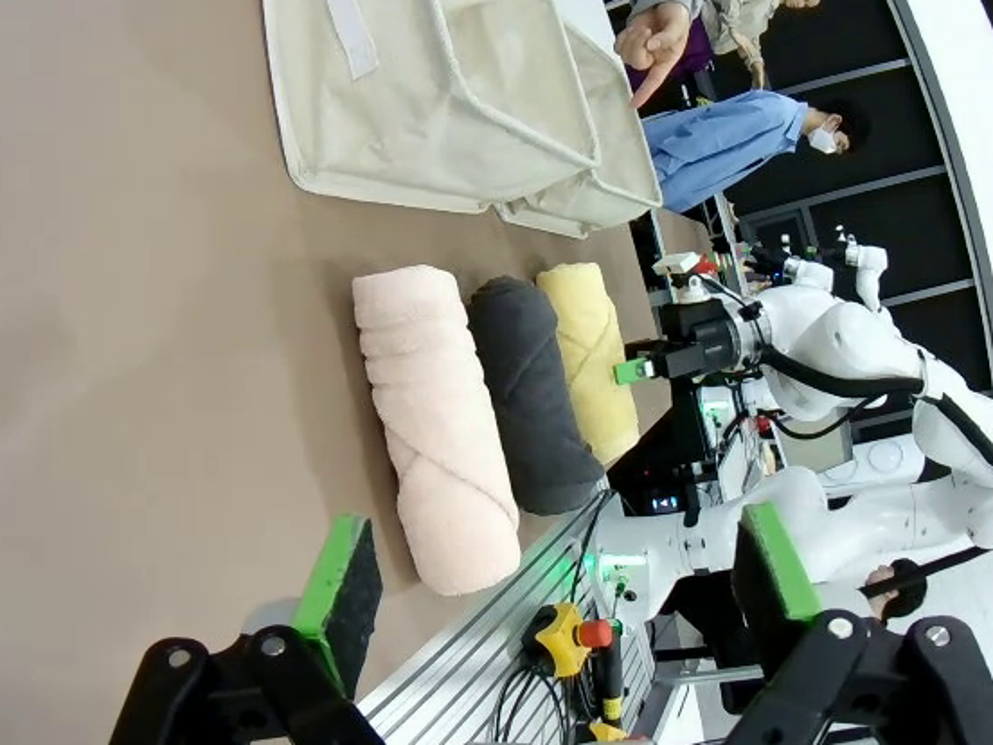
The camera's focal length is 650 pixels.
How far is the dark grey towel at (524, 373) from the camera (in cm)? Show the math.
Actual size ≈ 20.6 cm
Edge pixels: (496, 280), (567, 510)
Apparent size = √((567 − 496)² + (510 − 280)²) = 241 px
Distance = focal length × actual size / apparent size = 650 × 20.6 / 241 = 55.6 cm
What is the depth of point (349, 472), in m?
0.40
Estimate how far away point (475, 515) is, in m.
0.40
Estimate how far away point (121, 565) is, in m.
0.24
